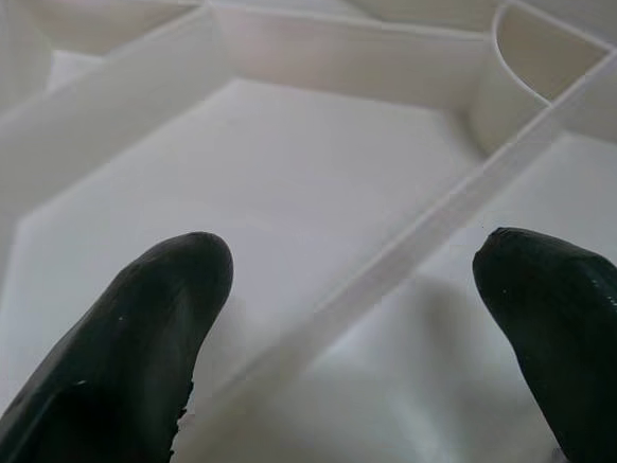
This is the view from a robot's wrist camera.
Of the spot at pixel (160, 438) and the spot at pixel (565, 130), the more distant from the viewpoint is the spot at pixel (565, 130).
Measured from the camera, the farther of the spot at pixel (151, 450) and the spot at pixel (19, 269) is the spot at pixel (19, 269).
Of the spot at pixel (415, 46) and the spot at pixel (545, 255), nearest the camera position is the spot at pixel (545, 255).
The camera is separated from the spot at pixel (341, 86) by 177 millimeters.
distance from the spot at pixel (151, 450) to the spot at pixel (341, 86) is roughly 150 millimeters
